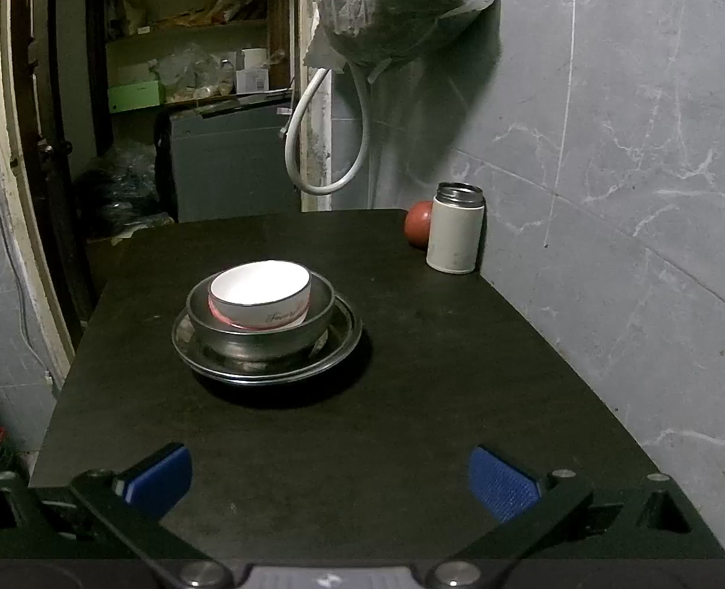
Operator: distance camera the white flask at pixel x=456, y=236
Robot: Its depth is about 53.6 cm.
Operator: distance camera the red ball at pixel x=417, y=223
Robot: Its depth is about 59.6 cm.
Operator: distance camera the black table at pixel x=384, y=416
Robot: Its depth is about 32.7 cm.
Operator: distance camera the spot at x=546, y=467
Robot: Its depth is about 28.4 cm.
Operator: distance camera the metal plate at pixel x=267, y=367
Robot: Its depth is about 33.2 cm.
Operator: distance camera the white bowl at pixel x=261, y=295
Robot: Its depth is about 33.9 cm.
